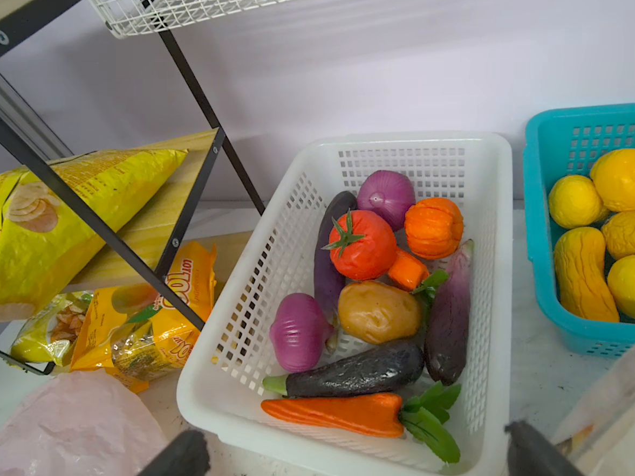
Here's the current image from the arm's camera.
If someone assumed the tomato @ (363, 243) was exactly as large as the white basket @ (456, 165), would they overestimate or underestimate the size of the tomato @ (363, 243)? Overestimate
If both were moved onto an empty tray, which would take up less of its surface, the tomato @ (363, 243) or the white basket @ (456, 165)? The tomato
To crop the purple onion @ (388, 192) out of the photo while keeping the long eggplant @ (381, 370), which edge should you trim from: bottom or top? Top
